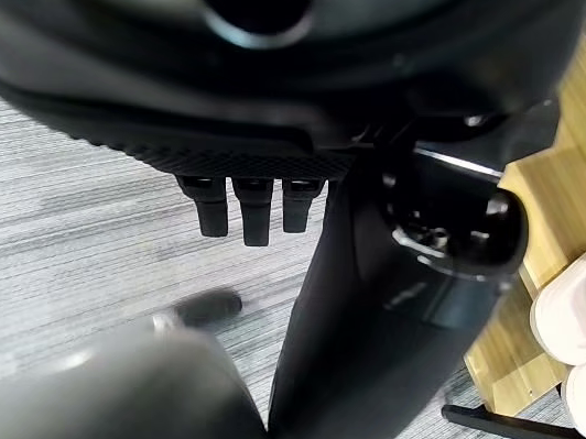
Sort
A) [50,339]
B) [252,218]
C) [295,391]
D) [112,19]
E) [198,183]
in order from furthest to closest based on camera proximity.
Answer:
1. [50,339]
2. [252,218]
3. [198,183]
4. [295,391]
5. [112,19]

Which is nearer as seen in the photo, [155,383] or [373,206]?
[373,206]

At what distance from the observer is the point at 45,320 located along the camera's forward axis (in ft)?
1.633

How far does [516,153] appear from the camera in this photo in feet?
0.218

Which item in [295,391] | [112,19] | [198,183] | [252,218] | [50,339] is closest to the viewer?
[112,19]

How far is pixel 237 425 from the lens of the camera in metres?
0.093

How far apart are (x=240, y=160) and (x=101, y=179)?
0.592 m

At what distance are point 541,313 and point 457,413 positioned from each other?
1.111ft

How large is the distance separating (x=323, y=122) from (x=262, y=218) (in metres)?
0.102

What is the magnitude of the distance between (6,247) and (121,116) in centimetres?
61.6

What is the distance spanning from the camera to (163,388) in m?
0.101

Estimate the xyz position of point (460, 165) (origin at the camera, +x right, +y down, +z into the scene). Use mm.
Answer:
(30, -9, 60)

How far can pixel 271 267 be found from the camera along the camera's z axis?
606 mm

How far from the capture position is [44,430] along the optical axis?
0.376ft

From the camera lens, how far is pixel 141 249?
0.558 meters

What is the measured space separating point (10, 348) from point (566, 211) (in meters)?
0.816

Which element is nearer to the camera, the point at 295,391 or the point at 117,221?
the point at 295,391

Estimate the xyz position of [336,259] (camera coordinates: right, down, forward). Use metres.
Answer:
(0.009, 0.008, 0.065)

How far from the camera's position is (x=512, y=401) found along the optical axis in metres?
0.529

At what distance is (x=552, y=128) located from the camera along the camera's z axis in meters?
0.068

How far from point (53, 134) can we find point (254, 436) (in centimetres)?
66.2

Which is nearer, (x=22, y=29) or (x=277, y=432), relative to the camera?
(x=22, y=29)

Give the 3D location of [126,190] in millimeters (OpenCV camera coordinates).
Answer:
(-288, -48, 581)
